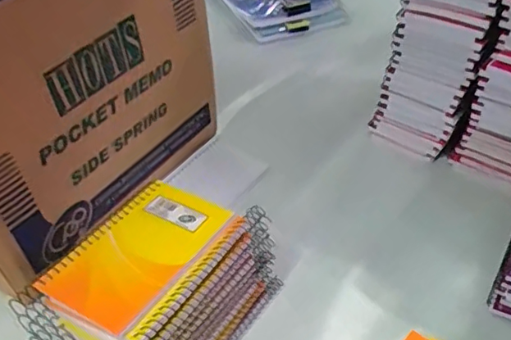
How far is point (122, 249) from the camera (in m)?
0.392
